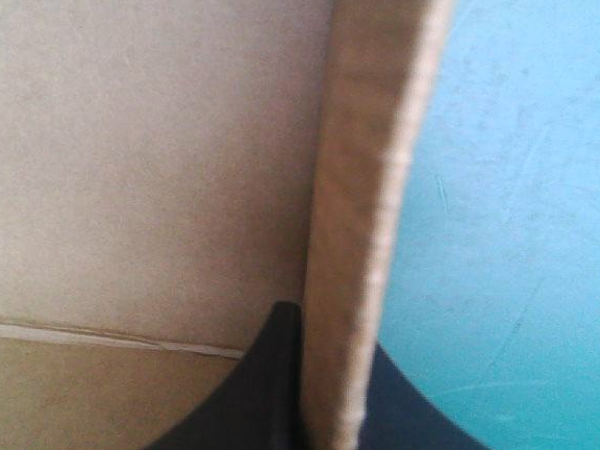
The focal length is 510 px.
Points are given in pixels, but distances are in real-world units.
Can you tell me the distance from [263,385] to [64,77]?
10.5cm

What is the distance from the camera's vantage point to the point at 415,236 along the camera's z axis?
16.2 centimetres

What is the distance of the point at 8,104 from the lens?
14.3 cm

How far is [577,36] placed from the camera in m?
0.144

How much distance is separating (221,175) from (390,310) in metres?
0.071

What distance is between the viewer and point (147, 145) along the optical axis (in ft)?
0.484

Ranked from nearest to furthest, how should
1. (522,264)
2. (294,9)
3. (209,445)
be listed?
(209,445)
(294,9)
(522,264)

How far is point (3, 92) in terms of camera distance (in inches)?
5.57

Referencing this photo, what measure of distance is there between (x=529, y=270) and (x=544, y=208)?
21 mm

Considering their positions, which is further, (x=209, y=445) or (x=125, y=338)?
(x=125, y=338)

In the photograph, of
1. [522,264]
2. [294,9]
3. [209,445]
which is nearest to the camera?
[209,445]

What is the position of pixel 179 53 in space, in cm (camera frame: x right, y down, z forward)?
(-3.3, -4.7, 14.1)

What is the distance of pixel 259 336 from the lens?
10.1 centimetres

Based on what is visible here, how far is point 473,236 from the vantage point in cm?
16.3

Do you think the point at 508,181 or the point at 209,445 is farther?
the point at 508,181

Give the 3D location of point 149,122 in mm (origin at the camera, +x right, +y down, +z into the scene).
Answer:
(-43, -29, 146)

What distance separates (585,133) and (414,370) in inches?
3.66

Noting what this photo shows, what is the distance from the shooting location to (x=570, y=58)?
146mm

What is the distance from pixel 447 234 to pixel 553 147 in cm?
4.1

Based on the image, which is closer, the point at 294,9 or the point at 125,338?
the point at 294,9

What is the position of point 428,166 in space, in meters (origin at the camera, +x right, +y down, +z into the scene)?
(0.039, -0.018, 0.155)

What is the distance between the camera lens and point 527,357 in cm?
17.6

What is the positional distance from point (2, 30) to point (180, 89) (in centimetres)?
4.7
